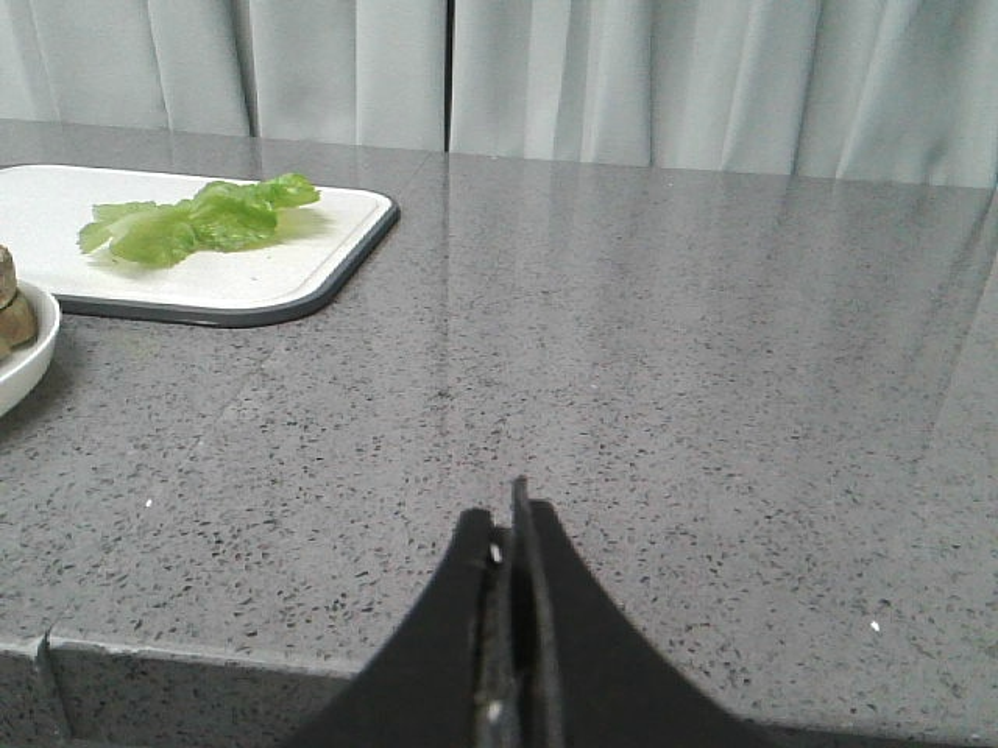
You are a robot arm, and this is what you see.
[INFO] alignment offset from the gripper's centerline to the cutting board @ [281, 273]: Left: 122 millimetres, down: 35 millimetres.
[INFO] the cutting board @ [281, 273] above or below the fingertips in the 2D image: Above.
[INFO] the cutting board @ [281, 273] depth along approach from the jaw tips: 313 millimetres.
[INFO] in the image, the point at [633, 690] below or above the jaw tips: Below.
